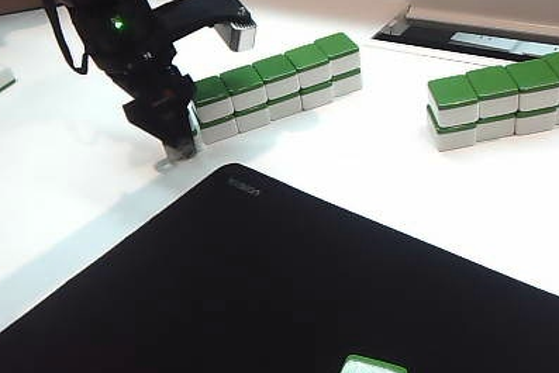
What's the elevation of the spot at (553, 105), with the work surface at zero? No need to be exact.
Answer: ~2 cm
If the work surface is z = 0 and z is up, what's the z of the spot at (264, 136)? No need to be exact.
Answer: ~0 cm
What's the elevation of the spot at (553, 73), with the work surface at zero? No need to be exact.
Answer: ~4 cm
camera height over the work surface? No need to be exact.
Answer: ~32 cm
